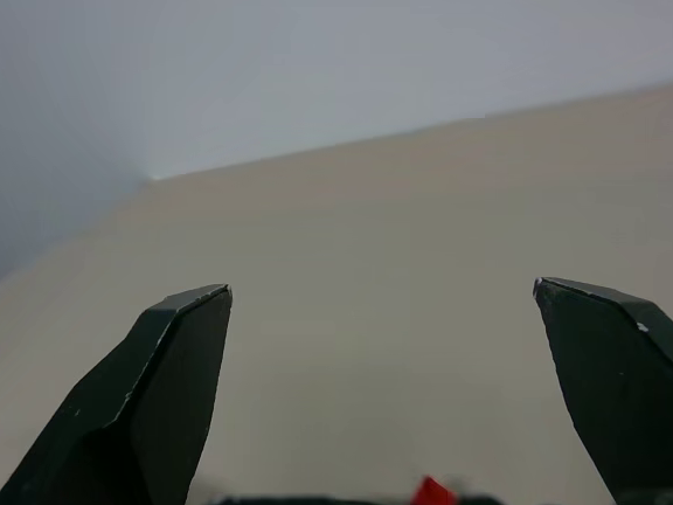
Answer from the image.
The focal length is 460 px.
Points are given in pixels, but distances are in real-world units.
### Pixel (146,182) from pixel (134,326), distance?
Pixel (146,182) and pixel (134,326) sit about 840mm from each other.

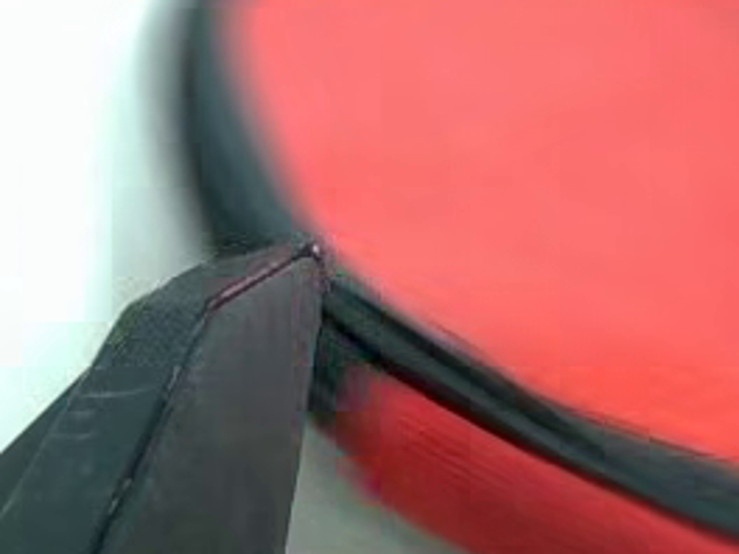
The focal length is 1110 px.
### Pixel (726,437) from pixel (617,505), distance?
Pixel (726,437) and pixel (617,505) sit about 12mm from each other.

